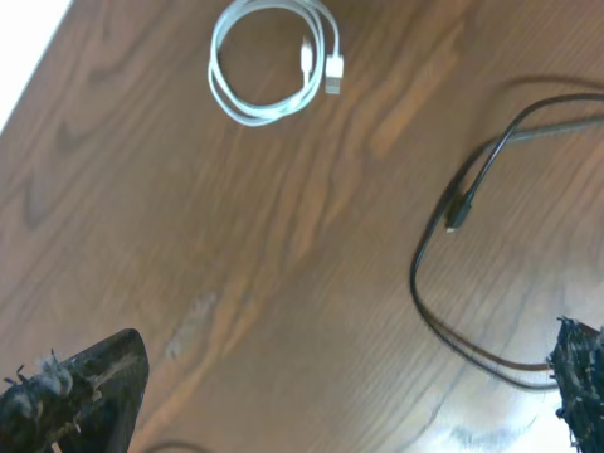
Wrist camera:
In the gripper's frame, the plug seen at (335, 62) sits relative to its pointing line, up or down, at 5 cm up.
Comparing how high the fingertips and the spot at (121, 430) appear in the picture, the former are higher.
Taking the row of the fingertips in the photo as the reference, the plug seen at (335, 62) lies above it.
